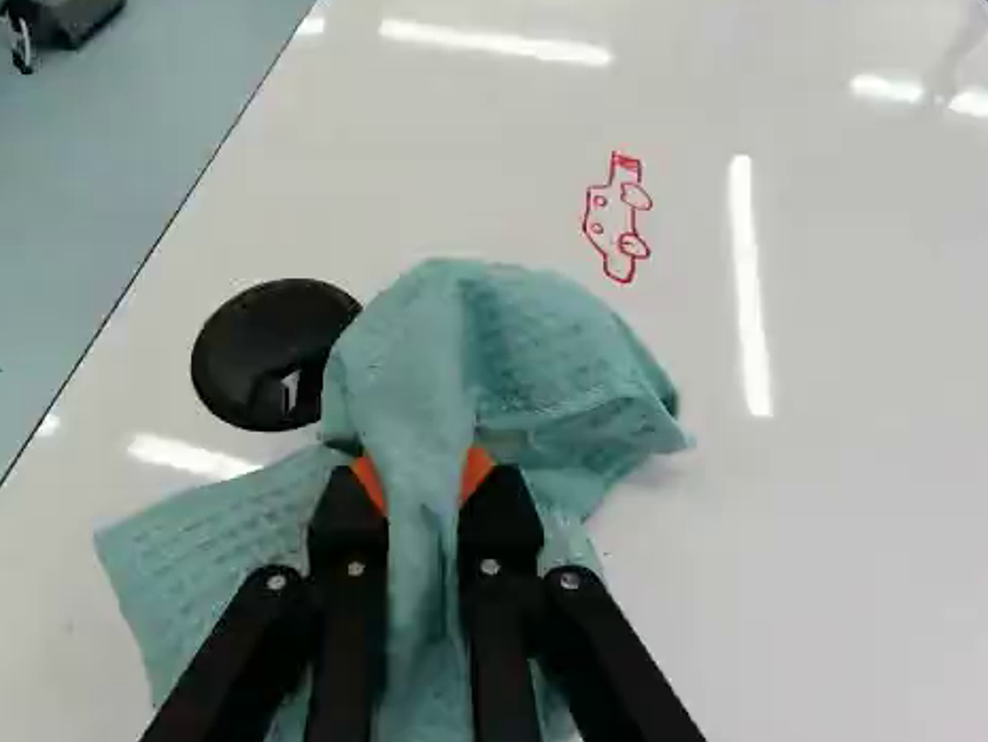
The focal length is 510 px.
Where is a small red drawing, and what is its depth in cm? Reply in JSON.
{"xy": [617, 220], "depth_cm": 29.5}
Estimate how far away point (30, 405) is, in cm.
108.9
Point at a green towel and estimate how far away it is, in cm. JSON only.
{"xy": [549, 358], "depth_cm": 19.9}
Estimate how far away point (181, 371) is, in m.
0.23
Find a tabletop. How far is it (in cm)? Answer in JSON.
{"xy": [485, 115], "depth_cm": 34.5}
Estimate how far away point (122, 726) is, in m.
0.16
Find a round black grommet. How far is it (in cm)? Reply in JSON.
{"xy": [268, 353], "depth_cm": 22.1}
